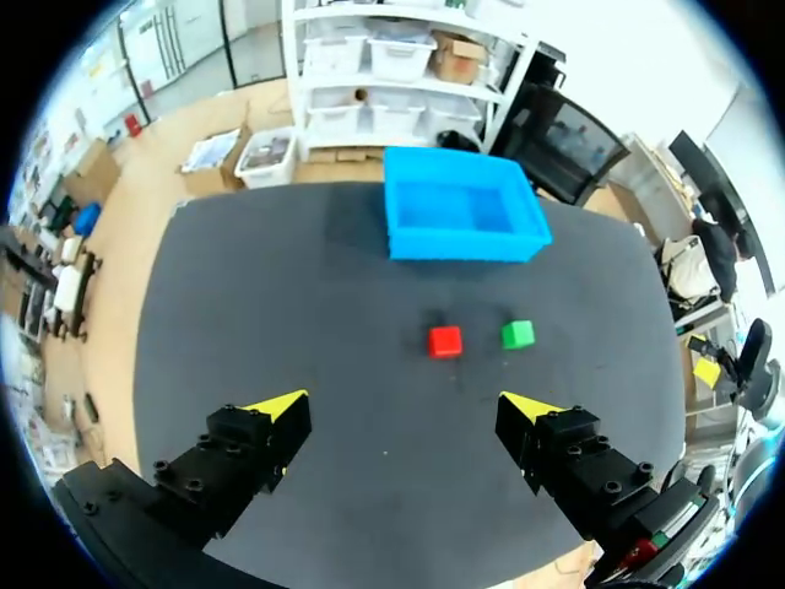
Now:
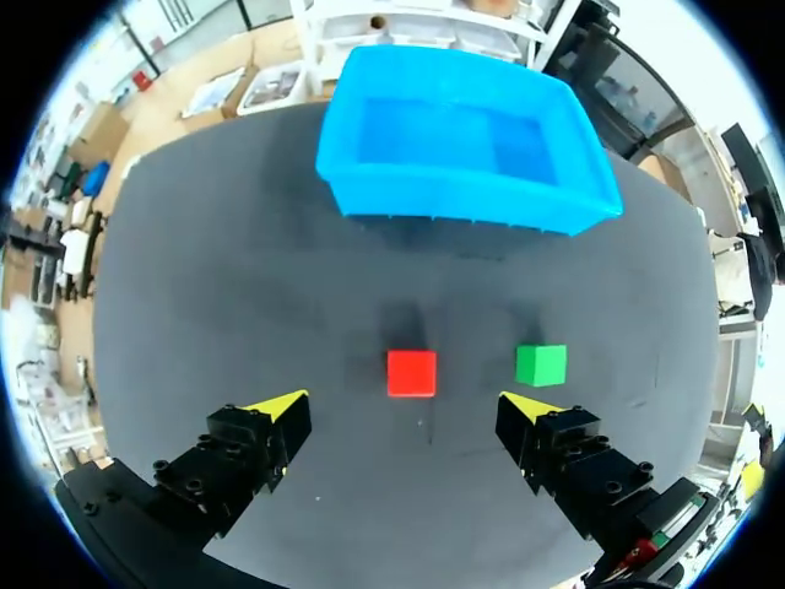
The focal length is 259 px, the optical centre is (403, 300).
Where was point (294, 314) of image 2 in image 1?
[367, 318]
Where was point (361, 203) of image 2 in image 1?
[404, 251]
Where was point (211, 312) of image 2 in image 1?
[300, 320]
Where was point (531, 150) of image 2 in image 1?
[495, 211]
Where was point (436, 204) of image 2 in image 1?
[445, 250]
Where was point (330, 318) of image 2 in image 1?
[391, 318]
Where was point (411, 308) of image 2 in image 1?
[437, 310]
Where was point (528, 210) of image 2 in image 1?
[495, 249]
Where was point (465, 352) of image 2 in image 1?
[471, 333]
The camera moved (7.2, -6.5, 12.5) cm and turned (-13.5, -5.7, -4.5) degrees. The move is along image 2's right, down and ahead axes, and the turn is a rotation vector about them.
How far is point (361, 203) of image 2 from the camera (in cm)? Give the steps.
Same point in image 1: (404, 251)
Lens distortion: small
With the camera's turn undone = (404, 251) rotated by (13.5, 5.7, 4.5) degrees = (438, 184)
Shift in x = 438 - 361 = 77 px
Pixels from centre = 438 - 403 = 35 px
Depth = (focal length * move right - pixels from centre * move ahead) / shift = (259 * 7.2 - 35 * 12.5) / 77 = (1864.8 - 437.5) / 77 = 1427.3 / 77 = 18.5 cm
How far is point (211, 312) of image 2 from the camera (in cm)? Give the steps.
Same point in image 1: (300, 320)
Lens distortion: too large to triangulate
Depth by eye ≈ 17.8 cm
